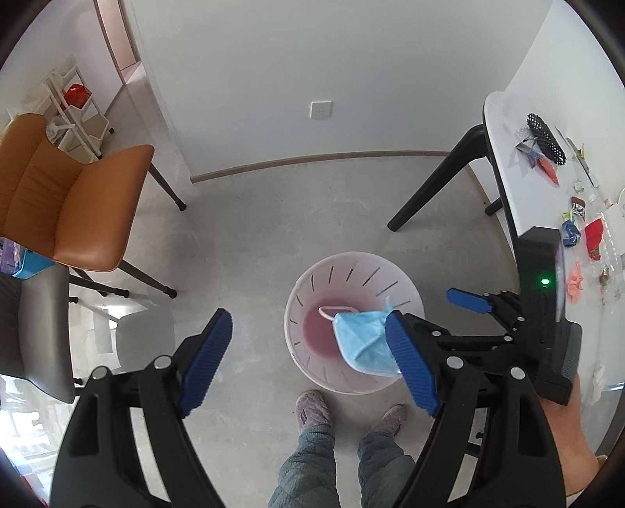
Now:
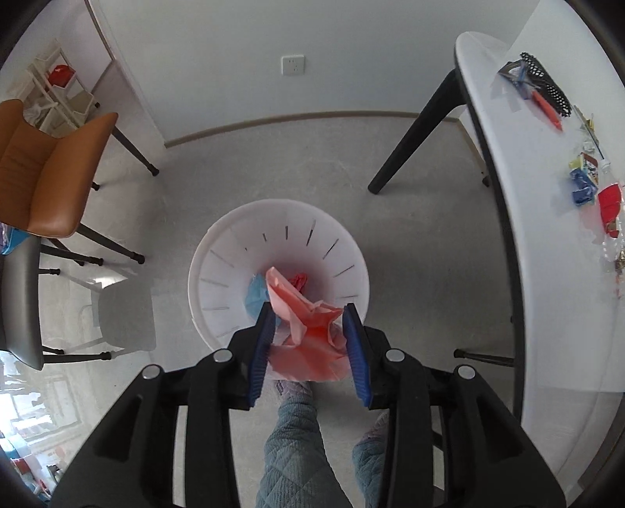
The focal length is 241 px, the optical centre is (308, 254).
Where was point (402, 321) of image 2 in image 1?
hidden
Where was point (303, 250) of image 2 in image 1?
[359, 289]
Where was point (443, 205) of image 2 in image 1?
[452, 237]
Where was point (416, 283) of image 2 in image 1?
[433, 309]
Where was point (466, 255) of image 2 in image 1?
[474, 280]
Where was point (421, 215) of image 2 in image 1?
[434, 248]
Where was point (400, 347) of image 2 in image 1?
hidden
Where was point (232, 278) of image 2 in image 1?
[301, 315]
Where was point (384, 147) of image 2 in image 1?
[399, 185]
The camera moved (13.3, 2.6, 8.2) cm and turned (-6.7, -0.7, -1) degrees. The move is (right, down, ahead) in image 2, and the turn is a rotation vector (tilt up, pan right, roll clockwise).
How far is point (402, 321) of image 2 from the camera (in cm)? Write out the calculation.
In image 1: hidden, so can't triangulate
Estimated depth ≈ 84.7 cm
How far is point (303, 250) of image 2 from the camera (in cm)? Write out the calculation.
In image 1: (359, 289)
Lens distortion: small
Corrected for the turn = (359, 289) rotated by (6.7, 0.7, 1) degrees = (361, 262)
Disparity in x = 361 − 303 = 58 px
Pixels from centre = 361 − 308 = 53 px
Depth = (focal length × move right − pixels from centre × move ahead) / disparity = (241 × 13.3 − 53 × 8.2) / 58 = (3205.3 − 434.6) / 58 = 2770.7 / 58 = 47.8 cm
